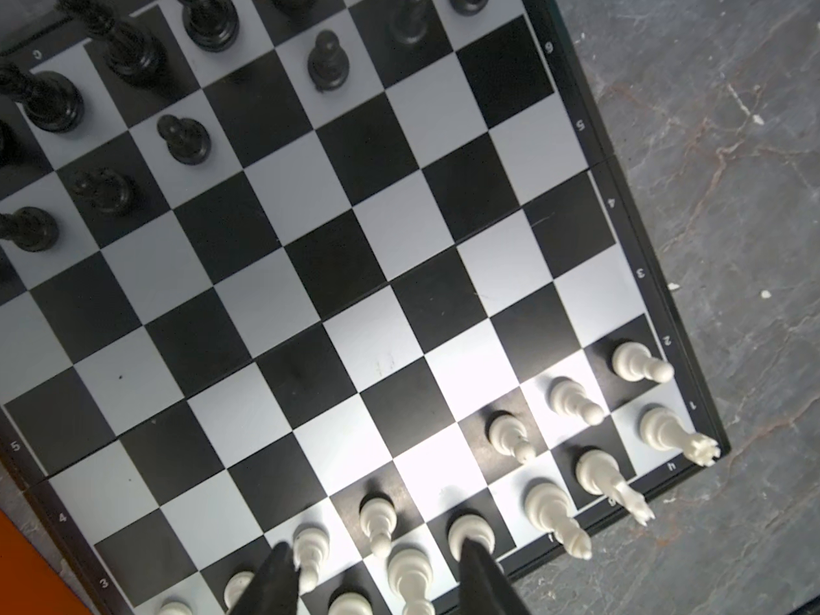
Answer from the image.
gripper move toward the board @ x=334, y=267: 1.6 centimetres left; 2.3 centimetres up; 10.6 centimetres forward
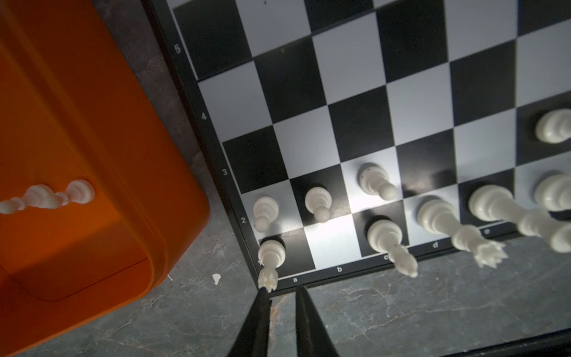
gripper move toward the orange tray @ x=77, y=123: 8.1 centimetres left; 7.1 centimetres up; 2.1 centimetres forward
